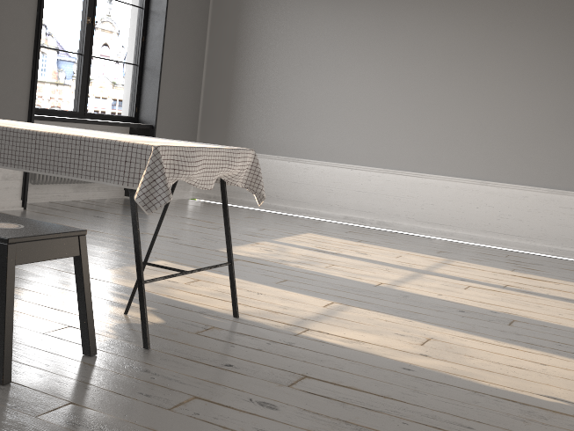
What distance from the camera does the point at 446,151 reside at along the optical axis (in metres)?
7.58

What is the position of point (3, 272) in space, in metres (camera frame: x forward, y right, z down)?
(2.45, -0.91, 0.18)

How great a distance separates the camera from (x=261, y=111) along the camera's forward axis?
8403 millimetres

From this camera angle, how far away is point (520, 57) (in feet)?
23.8

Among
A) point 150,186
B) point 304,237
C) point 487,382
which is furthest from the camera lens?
point 304,237

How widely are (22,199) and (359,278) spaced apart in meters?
3.05

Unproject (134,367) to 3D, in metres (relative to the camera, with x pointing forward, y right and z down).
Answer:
(2.77, -0.54, 0.54)

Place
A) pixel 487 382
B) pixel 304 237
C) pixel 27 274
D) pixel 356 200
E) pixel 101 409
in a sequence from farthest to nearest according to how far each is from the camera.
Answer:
pixel 356 200 > pixel 304 237 > pixel 27 274 > pixel 487 382 > pixel 101 409

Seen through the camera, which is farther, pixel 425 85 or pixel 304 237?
pixel 425 85

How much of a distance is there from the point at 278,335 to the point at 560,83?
4.78 m

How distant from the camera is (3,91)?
603cm

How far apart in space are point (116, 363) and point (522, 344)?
6.50ft

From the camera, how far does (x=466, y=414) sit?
271 cm

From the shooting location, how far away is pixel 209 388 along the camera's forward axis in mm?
2650

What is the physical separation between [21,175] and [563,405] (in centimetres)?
480

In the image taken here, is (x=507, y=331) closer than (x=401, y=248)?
Yes

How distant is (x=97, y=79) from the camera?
5360cm

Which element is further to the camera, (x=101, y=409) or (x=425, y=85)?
(x=425, y=85)

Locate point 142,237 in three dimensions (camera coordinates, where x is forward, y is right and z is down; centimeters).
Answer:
(567, -106, 16)

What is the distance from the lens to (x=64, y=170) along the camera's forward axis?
121 inches

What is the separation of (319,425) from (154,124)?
5.88 metres

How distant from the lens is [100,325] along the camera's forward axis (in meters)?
3.24

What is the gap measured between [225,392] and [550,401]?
1.22 metres
